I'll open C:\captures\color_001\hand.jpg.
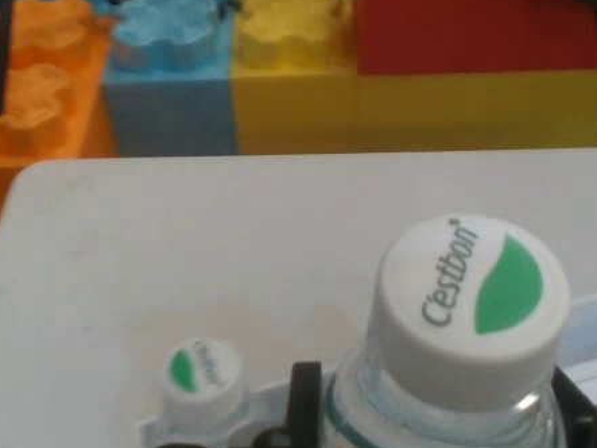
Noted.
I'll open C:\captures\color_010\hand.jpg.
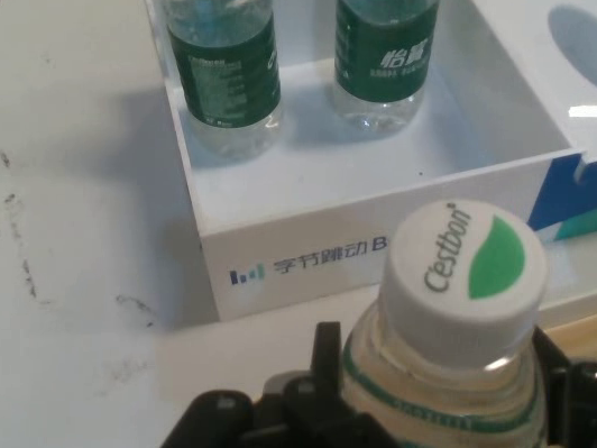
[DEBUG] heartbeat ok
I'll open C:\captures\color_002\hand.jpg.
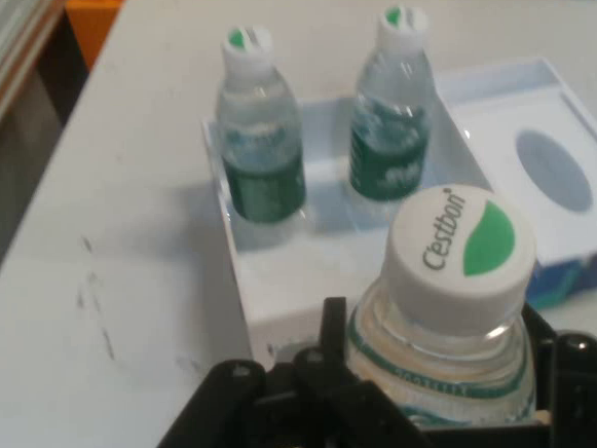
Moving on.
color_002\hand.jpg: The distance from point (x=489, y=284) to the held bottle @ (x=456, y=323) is 12 millimetres.
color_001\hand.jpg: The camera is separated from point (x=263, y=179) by 662 millimetres.
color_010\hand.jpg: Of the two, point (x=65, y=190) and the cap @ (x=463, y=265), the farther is point (x=65, y=190).
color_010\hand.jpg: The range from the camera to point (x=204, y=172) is 431 millimetres.
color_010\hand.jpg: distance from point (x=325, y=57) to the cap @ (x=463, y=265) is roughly 376 millimetres
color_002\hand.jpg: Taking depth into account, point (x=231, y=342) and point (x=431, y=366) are 318 millimetres apart.
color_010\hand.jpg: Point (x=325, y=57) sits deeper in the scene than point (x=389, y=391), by 340 millimetres.
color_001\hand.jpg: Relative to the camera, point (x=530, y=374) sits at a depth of 140 millimetres.
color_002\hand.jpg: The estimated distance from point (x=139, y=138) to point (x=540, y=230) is 367 millimetres.
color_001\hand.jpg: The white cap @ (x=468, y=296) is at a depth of 141 millimetres.
